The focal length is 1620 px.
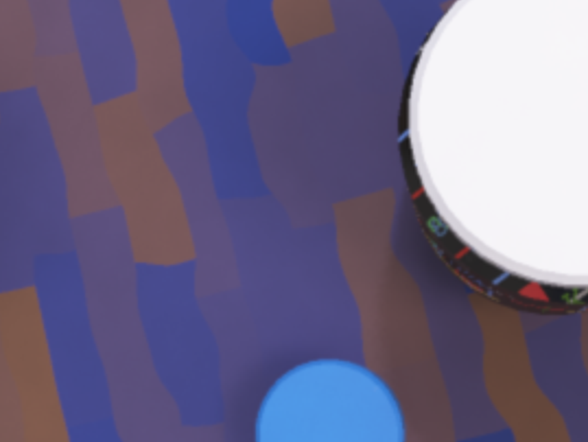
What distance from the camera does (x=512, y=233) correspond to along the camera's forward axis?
0.328m

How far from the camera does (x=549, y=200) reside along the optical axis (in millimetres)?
328

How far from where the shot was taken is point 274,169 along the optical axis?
1.466ft

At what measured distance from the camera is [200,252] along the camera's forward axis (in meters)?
0.447

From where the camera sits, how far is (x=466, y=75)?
1.089ft

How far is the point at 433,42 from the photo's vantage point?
334 millimetres

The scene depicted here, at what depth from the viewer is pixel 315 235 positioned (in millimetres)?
444
